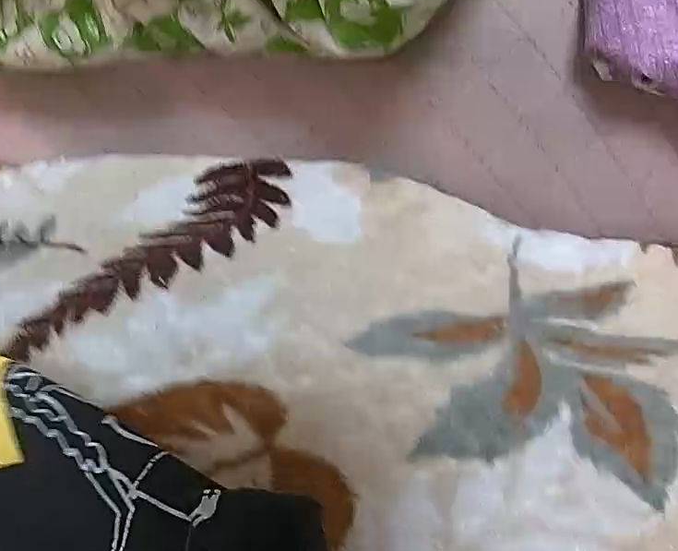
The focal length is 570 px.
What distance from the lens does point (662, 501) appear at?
196mm

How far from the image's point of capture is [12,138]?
406 millimetres

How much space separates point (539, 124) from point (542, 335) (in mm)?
116

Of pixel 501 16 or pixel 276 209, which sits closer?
pixel 501 16

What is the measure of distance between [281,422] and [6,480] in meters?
0.122

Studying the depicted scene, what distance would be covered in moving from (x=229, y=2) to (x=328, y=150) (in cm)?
12.0

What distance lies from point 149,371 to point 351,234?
5.20 inches

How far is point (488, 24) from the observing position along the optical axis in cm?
27.4

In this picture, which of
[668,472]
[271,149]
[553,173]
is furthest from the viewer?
[271,149]

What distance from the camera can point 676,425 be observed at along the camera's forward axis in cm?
22.1

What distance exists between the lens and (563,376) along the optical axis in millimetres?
246

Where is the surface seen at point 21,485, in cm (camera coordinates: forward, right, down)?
(13.2, -8.8, 5.7)

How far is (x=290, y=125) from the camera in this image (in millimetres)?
341

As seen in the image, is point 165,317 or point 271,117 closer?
point 165,317

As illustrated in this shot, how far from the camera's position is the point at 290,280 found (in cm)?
29.5

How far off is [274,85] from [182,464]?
9.82 inches

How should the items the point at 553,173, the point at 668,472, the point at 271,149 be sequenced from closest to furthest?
the point at 668,472, the point at 553,173, the point at 271,149

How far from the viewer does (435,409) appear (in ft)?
0.775

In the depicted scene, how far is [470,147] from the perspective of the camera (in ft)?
1.033

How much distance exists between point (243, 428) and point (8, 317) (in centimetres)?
16.2

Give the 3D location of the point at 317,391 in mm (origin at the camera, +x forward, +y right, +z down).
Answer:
(245, -9, 51)

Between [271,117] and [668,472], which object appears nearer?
[668,472]

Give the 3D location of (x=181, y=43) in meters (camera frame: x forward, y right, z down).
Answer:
(0.278, -0.078, -0.126)
